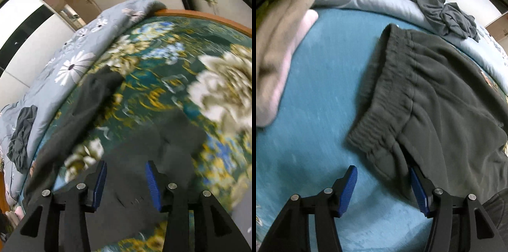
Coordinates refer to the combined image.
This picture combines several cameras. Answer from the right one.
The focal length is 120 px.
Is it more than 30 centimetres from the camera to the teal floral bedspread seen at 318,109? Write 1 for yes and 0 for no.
0
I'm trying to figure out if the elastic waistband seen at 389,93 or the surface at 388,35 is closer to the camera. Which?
elastic waistband seen at 389,93
